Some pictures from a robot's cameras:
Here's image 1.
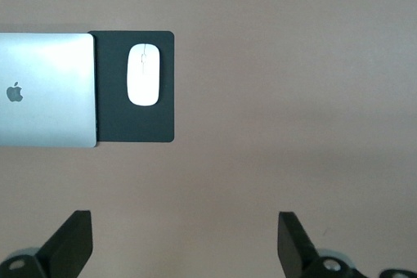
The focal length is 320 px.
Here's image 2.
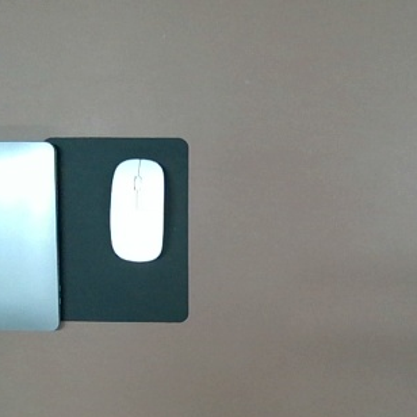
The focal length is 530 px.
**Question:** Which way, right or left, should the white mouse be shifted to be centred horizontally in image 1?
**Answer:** right

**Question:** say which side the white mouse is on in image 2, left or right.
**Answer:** left

